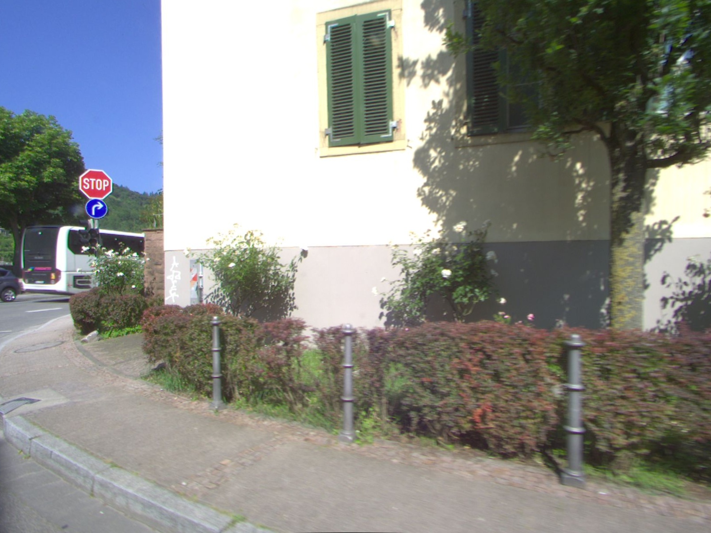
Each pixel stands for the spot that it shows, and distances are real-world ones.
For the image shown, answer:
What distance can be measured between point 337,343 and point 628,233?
4.10 metres

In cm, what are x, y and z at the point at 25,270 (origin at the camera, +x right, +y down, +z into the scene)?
(-1516, 19, 1977)

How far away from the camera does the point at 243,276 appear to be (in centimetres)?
634

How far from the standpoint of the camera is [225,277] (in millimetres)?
6991

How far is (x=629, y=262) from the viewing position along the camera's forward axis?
403cm

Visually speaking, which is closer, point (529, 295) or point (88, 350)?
point (529, 295)

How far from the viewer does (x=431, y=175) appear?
20.6 ft

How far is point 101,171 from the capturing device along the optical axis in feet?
45.3

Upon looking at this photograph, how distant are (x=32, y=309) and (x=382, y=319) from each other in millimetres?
16959

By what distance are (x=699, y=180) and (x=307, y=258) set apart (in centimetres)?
519

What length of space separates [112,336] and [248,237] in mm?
4668

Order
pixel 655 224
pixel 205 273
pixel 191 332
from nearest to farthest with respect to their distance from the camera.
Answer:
pixel 191 332 < pixel 655 224 < pixel 205 273

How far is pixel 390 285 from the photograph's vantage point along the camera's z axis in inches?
253

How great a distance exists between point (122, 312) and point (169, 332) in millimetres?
5260

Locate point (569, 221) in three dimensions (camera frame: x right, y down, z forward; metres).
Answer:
(2.80, -0.56, 5.77)

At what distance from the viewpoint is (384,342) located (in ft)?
19.7

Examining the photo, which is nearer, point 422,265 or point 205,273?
point 422,265

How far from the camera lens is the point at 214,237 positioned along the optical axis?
7.21m

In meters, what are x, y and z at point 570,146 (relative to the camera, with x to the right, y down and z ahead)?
(1.92, -1.02, 3.94)

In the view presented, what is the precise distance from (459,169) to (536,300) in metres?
2.01

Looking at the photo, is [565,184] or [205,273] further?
[205,273]

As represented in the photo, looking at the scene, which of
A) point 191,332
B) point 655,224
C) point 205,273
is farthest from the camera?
point 205,273

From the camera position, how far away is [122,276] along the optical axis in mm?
10256
